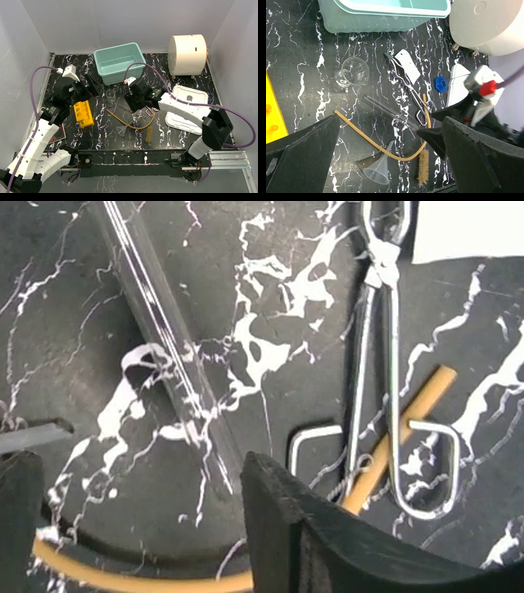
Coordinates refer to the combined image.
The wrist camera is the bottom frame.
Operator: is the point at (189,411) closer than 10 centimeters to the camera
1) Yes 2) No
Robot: 2
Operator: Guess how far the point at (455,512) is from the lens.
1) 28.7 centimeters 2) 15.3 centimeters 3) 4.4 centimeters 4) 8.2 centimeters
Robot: 1
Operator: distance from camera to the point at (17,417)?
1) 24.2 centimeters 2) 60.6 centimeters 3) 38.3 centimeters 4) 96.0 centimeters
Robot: 1
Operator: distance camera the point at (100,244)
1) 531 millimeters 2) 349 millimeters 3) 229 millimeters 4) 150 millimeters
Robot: 3
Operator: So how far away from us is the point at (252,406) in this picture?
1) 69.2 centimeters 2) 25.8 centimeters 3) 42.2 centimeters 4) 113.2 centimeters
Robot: 2
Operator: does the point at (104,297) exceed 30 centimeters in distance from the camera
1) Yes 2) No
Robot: 2
